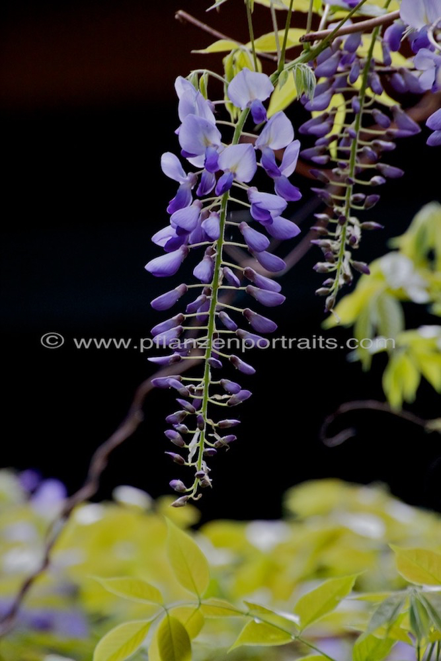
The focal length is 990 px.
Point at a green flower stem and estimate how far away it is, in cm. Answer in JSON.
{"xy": [213, 308], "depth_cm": 44.4}
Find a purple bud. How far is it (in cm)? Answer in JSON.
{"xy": [167, 263], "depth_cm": 44.9}
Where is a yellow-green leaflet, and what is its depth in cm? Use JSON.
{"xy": [187, 560], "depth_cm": 54.5}
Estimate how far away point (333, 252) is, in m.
0.50
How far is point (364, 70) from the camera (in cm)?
51.5
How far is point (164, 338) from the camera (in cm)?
45.0
